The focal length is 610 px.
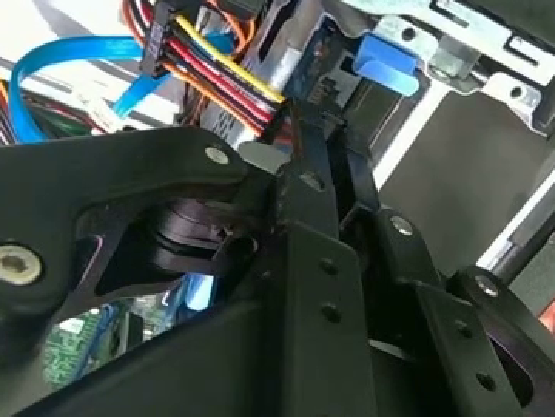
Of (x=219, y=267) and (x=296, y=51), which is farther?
(x=296, y=51)

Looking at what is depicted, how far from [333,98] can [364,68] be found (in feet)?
0.051

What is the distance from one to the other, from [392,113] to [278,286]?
97mm

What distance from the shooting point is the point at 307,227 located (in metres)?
0.106

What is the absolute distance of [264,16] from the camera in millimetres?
205

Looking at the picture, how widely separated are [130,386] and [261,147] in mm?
70

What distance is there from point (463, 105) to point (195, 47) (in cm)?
14.0

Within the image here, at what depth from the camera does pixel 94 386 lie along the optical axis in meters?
0.067

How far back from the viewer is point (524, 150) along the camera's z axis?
7.72 inches

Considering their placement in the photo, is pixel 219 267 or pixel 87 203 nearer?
pixel 87 203

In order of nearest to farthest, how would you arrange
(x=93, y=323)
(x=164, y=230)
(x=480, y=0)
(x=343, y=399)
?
(x=343, y=399) < (x=164, y=230) < (x=480, y=0) < (x=93, y=323)

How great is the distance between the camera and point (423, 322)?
0.094 metres

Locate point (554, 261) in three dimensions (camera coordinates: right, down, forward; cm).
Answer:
(8.0, 1.5, 17.7)

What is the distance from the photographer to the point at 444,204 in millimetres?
240

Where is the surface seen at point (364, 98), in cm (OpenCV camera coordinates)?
(2.4, -3.0, 16.5)

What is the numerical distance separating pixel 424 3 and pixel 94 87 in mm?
220

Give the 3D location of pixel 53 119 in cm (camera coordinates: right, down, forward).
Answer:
(-10.3, -4.1, 27.9)

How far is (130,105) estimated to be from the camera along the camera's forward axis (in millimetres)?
249

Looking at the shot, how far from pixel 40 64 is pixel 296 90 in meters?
0.073

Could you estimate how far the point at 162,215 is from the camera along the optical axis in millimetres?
107

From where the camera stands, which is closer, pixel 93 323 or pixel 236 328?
pixel 236 328

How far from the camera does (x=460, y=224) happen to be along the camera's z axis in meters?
0.219

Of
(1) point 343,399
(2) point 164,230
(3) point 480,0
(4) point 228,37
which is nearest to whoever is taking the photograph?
(1) point 343,399
